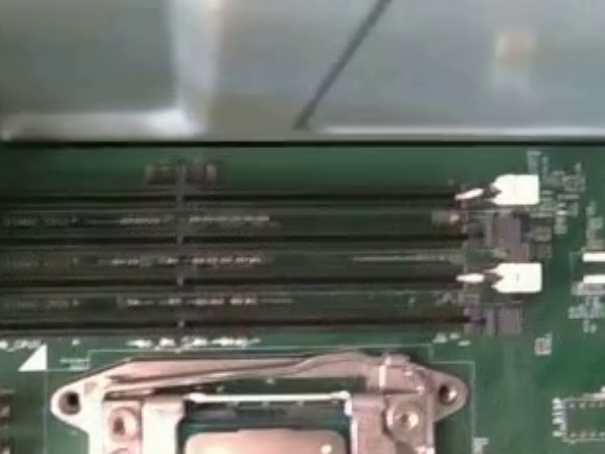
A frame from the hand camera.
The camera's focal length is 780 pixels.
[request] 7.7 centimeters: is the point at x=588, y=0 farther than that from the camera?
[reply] yes
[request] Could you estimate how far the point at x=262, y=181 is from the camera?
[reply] Its depth is about 20 centimeters.
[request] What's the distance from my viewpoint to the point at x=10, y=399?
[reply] Close to 18 centimeters.
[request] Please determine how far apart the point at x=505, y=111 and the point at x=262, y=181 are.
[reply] 6 centimeters or so.
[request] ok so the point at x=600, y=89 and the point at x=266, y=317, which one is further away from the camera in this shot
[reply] The point at x=266, y=317 is deeper.
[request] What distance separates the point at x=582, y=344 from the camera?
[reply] Looks like 21 centimeters.
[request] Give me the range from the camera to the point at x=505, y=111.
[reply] Roughly 18 centimeters from the viewpoint.
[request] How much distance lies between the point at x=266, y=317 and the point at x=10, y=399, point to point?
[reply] About 7 centimeters apart.
